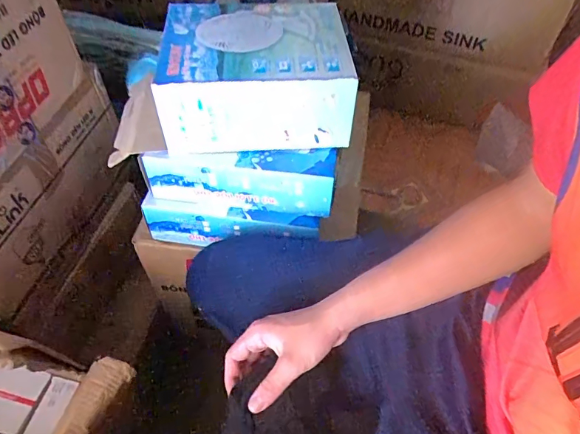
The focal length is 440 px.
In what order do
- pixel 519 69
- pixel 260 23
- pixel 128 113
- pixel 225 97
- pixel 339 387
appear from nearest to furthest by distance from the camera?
pixel 339 387
pixel 225 97
pixel 260 23
pixel 128 113
pixel 519 69

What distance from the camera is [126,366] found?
23.65 inches

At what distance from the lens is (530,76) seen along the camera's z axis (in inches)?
58.12

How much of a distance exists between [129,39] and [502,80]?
1.184 meters

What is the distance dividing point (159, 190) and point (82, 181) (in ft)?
0.618

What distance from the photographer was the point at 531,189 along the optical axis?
434mm

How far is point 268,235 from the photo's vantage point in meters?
0.647

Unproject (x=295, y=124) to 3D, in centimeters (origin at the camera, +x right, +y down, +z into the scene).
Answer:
(0.8, -12.4, 59.1)

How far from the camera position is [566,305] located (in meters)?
0.341

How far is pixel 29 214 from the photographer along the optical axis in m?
0.647

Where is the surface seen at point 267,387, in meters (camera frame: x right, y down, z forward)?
(-0.023, 0.178, 0.458)

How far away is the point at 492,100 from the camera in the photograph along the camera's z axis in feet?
4.777

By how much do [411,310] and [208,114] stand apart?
345mm

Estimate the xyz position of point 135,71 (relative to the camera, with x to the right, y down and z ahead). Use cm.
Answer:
(-32.4, -30.4, 93.1)

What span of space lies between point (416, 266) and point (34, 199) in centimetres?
54.4

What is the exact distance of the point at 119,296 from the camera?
77.3 centimetres

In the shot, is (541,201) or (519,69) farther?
(519,69)

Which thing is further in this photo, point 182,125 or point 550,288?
point 182,125

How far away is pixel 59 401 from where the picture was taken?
83.2cm

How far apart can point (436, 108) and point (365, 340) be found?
1170 millimetres

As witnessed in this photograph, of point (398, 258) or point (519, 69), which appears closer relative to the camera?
point (398, 258)

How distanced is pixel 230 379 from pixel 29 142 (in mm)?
426

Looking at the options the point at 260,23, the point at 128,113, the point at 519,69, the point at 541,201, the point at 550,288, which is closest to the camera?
the point at 550,288
